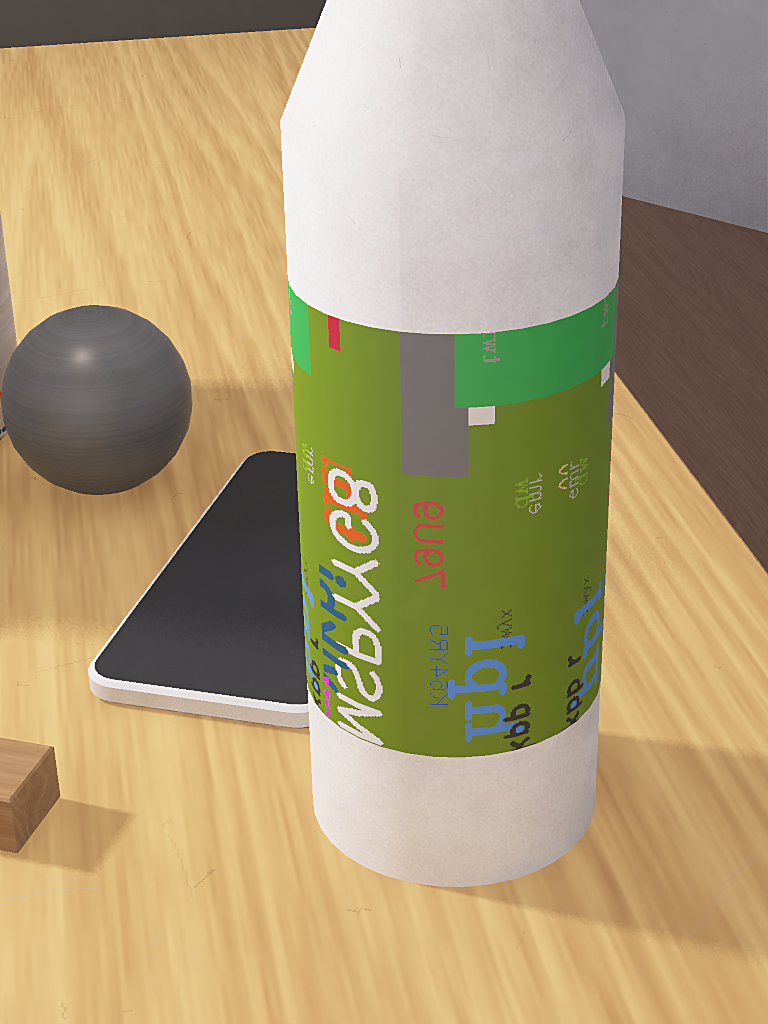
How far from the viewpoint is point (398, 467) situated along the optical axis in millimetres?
399

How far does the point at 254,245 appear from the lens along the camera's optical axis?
2.852ft

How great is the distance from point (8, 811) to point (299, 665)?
103mm

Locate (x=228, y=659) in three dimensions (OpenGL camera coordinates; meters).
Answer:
(-0.046, -0.044, -0.532)

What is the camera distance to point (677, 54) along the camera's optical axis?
2909 mm

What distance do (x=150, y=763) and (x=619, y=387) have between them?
293 mm

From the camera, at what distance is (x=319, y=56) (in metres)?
0.38

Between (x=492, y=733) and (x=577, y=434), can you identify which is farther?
(x=492, y=733)

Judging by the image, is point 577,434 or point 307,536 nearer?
point 577,434

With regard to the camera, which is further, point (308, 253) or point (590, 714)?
point (590, 714)

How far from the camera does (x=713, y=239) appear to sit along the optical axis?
2.89m

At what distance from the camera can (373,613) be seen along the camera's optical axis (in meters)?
0.42

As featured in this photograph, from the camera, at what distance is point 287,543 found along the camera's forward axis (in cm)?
59.3

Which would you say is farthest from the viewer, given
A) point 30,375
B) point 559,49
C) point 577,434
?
point 30,375

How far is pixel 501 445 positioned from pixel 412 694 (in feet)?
0.23

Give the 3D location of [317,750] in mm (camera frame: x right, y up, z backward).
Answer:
(-17, -61, -462)

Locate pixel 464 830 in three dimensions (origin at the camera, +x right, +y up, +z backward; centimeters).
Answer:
(2.0, -7.9, -44.4)

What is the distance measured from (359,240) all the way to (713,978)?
0.19m

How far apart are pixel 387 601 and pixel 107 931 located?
0.11m

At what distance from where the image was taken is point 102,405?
0.60 m

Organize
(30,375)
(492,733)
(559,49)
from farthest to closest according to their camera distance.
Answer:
(30,375)
(492,733)
(559,49)

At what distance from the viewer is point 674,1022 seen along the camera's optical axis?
41.0 cm

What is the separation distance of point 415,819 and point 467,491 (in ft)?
0.30
